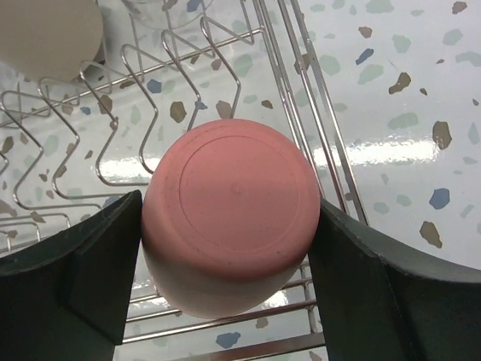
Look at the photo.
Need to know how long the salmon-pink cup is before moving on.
7.7 centimeters.

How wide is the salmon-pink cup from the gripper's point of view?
5.4 centimeters.

